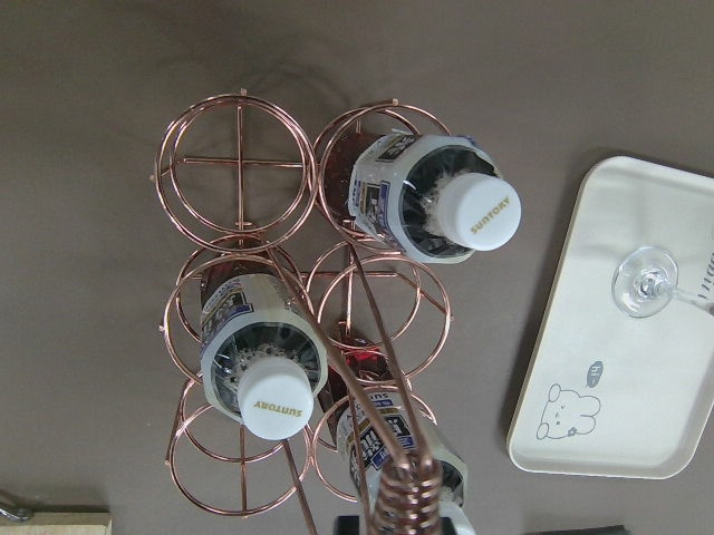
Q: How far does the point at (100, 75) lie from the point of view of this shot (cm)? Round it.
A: approximately 36 centimetres
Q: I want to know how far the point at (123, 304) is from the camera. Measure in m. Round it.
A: approximately 0.40 metres
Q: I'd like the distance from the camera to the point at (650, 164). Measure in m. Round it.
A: approximately 0.45 metres
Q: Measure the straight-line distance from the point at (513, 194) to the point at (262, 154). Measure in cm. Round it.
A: approximately 22 centimetres
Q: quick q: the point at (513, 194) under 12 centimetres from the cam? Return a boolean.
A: false
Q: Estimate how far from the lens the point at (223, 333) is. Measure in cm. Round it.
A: approximately 27 centimetres
